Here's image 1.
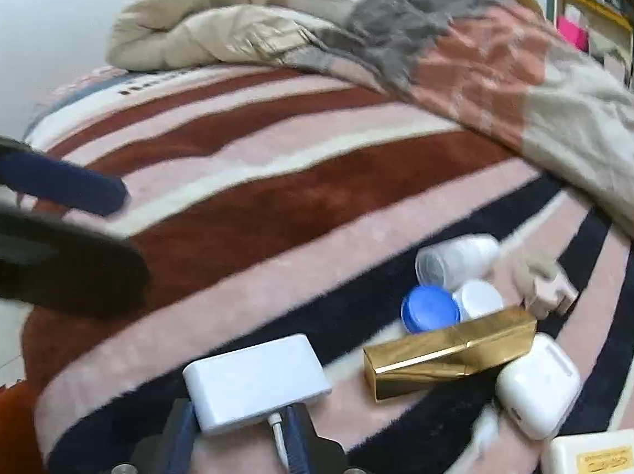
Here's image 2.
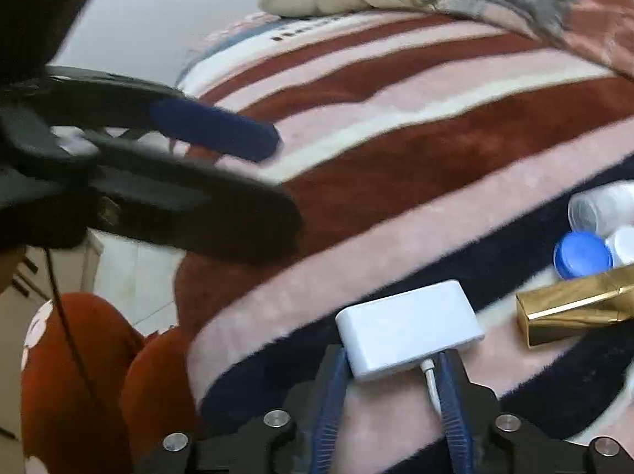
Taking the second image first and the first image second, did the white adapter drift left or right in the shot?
left
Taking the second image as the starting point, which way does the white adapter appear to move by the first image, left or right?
left
